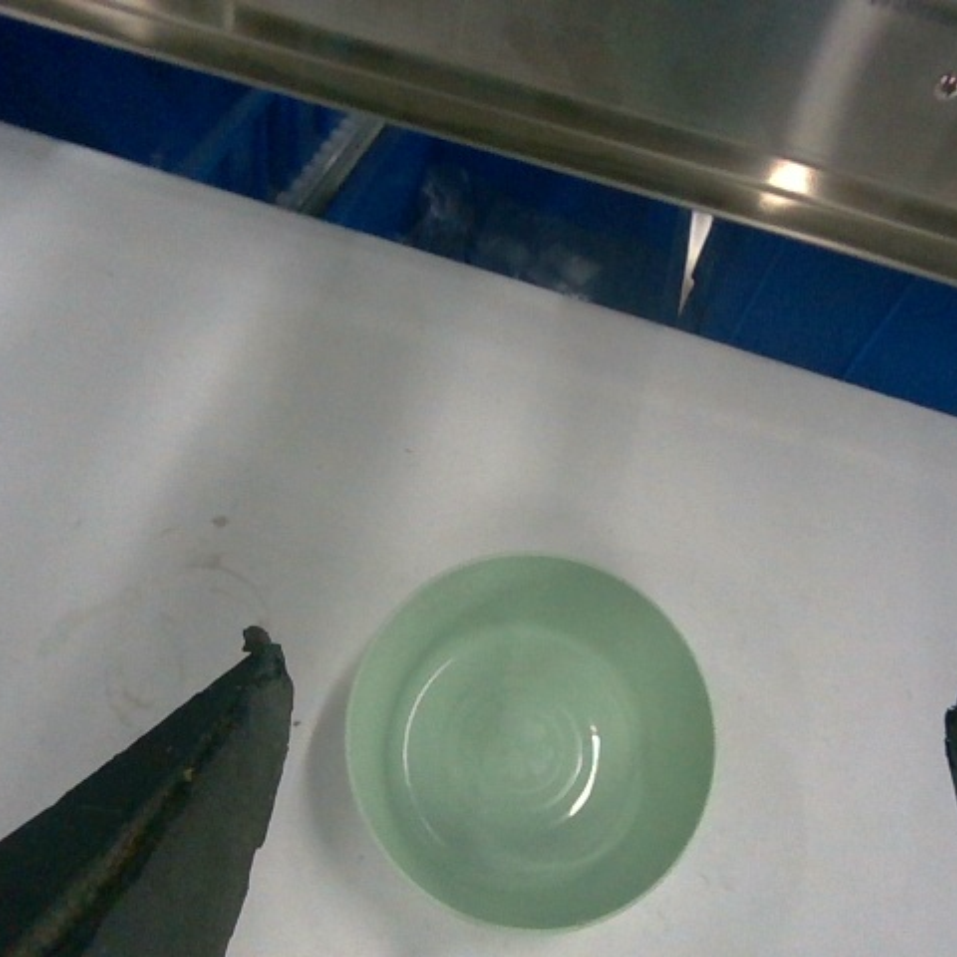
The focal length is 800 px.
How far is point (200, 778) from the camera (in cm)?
7.6
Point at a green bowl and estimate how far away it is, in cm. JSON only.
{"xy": [531, 740], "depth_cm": 29.4}
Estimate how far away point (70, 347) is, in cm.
34.5
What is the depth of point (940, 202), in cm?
30.9
